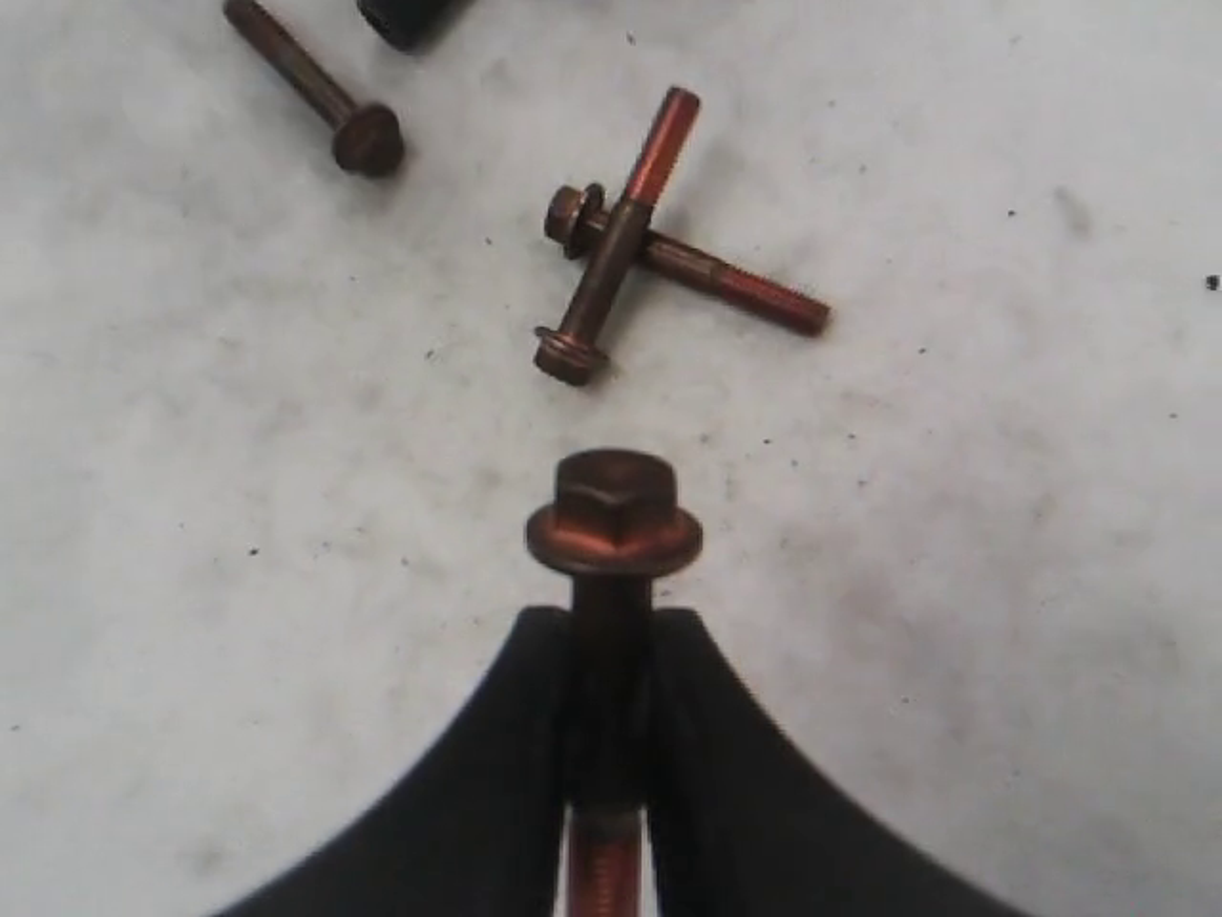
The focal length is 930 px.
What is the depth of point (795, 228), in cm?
23.7
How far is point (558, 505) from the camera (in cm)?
10.4
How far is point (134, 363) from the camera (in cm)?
26.0
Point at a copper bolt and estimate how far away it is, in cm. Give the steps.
Location: (566, 354)
Opposite edges: (558, 377), (661, 106)
Size in pixels = √((661 − 558)² + (377 − 106)²) = 290 px
Physical size ≈ 7.0 cm
Depth = focal length × physical size / size in pixels = 930 × 7.0 / 290 = 22.4 cm
